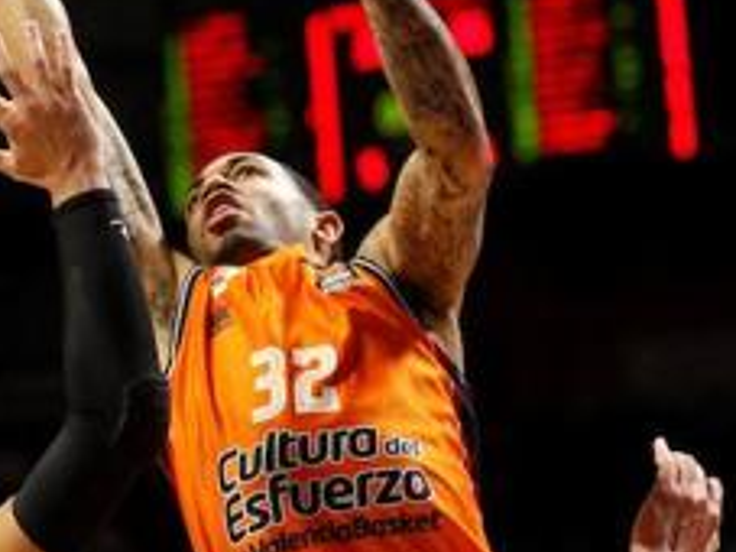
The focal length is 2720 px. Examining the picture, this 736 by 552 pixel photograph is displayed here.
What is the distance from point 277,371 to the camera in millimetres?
4859

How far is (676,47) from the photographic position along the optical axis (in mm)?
13832

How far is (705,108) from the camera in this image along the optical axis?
1374cm

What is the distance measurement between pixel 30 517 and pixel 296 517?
70 cm

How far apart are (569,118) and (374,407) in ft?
30.0

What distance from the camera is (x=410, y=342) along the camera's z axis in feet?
16.2

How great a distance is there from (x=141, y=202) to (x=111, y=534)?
1414 centimetres

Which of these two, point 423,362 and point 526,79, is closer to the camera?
point 423,362

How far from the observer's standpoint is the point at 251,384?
4.88 metres

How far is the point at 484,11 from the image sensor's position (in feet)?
46.7

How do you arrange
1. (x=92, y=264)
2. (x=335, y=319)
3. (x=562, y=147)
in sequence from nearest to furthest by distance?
1. (x=92, y=264)
2. (x=335, y=319)
3. (x=562, y=147)

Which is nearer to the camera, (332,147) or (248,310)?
(248,310)

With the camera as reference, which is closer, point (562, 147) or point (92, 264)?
point (92, 264)

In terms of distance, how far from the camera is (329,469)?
4741mm

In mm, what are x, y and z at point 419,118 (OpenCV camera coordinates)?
(94, -285, 4929)

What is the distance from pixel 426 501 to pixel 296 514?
0.23 metres

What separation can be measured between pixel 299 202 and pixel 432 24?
22.5 inches

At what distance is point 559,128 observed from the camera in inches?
546

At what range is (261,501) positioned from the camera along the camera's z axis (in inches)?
188

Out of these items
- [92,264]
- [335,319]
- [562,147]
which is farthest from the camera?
[562,147]

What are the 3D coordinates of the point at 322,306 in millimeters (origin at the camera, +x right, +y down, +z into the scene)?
(-82, 56, 4905)

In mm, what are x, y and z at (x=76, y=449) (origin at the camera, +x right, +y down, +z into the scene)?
(-443, 263, 4112)

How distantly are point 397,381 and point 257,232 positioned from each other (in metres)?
0.52
